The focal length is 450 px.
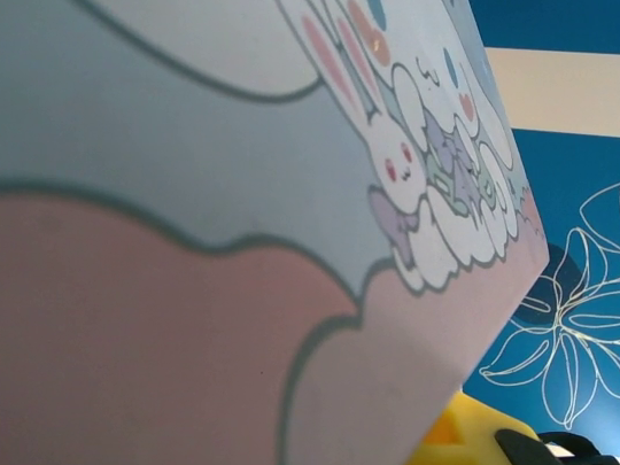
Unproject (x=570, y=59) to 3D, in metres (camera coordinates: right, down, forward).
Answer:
(0.354, -0.236, 0.590)

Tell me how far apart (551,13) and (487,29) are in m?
0.087

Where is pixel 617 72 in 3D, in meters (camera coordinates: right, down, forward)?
(0.412, -0.214, 0.578)

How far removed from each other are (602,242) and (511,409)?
0.836ft

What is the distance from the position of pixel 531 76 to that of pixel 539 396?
1.430 feet

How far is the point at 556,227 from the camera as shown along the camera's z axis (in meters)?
0.596

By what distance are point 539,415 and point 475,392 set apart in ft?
0.280

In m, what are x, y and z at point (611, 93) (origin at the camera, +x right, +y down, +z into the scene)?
(0.404, -0.186, 0.580)

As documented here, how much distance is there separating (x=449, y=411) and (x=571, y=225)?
2.038ft

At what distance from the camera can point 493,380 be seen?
61.6cm

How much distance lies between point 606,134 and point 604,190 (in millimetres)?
74

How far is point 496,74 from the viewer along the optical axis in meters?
0.611

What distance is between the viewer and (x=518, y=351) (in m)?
0.608

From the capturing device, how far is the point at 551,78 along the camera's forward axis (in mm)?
595

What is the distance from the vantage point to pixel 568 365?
0.594 m

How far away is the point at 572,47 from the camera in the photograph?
0.589 metres

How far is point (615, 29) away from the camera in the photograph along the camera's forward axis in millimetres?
578

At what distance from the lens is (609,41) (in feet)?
1.901
